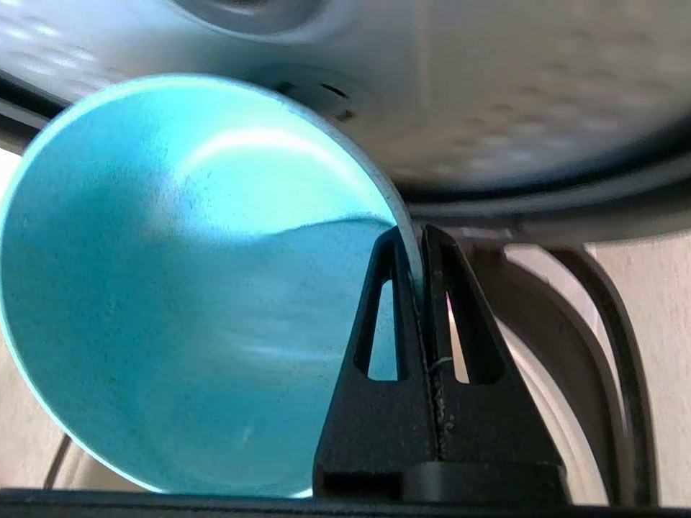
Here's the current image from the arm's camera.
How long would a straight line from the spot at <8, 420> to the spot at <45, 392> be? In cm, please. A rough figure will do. Approximately 39 centimeters.
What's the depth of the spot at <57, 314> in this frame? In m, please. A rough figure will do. Approximately 0.16 meters.
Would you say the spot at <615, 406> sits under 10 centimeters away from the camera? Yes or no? No.
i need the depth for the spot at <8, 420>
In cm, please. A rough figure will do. Approximately 45 centimeters.
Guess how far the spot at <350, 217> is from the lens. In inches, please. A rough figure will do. Approximately 6 inches.
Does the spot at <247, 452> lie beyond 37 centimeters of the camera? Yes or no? No.
